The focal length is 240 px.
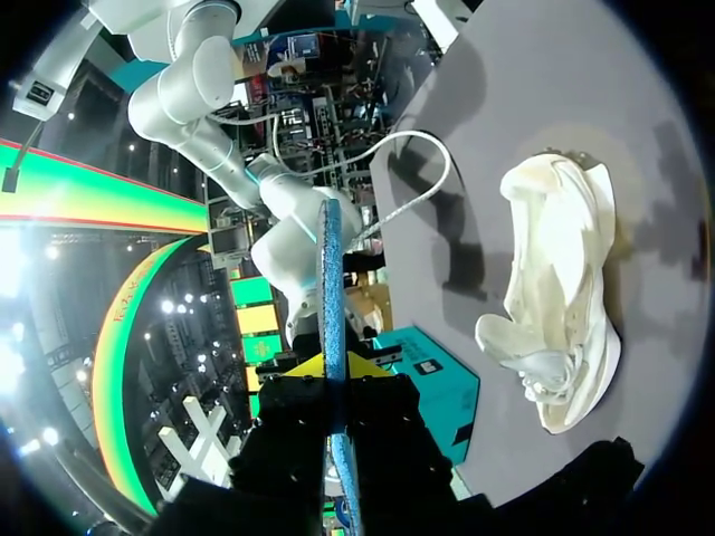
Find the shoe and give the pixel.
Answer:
(558, 336)

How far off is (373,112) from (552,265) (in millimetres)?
3003

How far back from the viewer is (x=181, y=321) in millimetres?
4741

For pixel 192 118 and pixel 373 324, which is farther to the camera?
pixel 373 324

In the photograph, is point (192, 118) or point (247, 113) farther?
point (247, 113)

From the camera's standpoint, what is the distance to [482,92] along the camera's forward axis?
232 mm

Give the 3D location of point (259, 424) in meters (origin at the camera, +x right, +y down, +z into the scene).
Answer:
(-0.030, 0.052, 0.061)

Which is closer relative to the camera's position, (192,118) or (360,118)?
(192,118)

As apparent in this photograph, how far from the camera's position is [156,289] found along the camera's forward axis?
3.659 metres

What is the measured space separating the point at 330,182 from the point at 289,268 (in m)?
2.164

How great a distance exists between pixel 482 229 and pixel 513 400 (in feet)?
0.959

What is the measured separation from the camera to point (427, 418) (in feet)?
1.203

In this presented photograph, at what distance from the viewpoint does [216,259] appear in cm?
215.2

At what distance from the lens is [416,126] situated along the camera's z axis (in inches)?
18.32

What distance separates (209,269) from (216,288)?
0.617m

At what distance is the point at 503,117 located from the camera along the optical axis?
0.218 meters

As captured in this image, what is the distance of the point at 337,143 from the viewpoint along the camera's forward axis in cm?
221.1

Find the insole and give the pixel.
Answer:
[331,302]

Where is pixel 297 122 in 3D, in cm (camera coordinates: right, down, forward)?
(-59.9, -169.0, 234.6)
